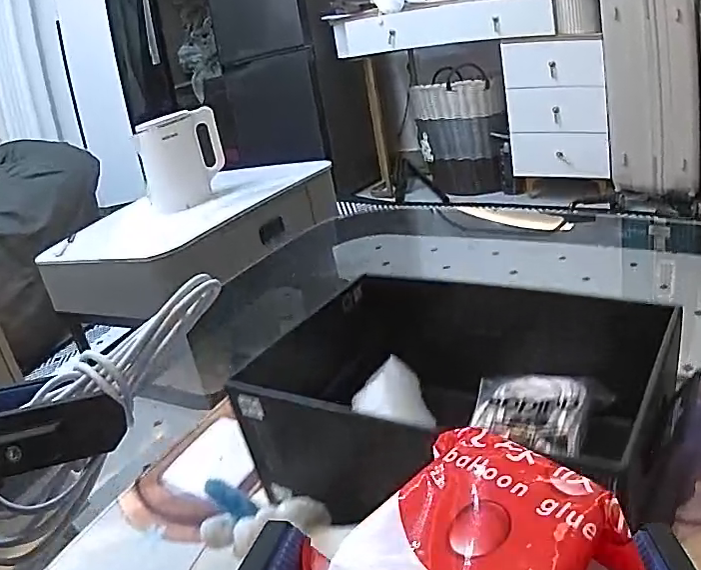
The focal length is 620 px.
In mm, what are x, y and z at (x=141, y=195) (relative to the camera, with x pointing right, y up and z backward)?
(-1205, 534, -3355)

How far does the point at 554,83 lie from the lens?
73.25 inches

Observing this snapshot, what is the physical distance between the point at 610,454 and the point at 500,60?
211.0 cm

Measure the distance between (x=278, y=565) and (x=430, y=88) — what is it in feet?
7.285

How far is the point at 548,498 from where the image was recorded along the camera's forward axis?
9.8 cm

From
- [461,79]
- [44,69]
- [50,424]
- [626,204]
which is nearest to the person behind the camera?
[50,424]

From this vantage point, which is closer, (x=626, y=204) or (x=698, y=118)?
(x=698, y=118)

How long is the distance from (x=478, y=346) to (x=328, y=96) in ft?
7.210

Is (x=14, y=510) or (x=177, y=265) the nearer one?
(x=14, y=510)

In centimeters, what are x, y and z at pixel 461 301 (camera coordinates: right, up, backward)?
(5.8, -0.8, -31.5)

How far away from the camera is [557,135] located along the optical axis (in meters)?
1.930

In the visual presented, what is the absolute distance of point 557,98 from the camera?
187.5 cm

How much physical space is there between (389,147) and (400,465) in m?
2.418

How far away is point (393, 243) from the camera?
64.1 cm

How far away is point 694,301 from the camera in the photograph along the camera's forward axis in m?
0.407

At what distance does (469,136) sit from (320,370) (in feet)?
6.524

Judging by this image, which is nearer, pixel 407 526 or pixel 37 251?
pixel 407 526

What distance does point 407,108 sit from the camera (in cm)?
246.2

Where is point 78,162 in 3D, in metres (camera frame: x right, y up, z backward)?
(-0.957, 0.448, -1.966)

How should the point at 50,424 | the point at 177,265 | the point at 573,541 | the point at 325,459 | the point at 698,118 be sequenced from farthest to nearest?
the point at 698,118, the point at 177,265, the point at 325,459, the point at 50,424, the point at 573,541

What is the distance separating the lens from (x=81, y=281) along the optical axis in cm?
131.6

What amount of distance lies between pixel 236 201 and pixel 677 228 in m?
1.000

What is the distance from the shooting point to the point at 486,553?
9.4cm
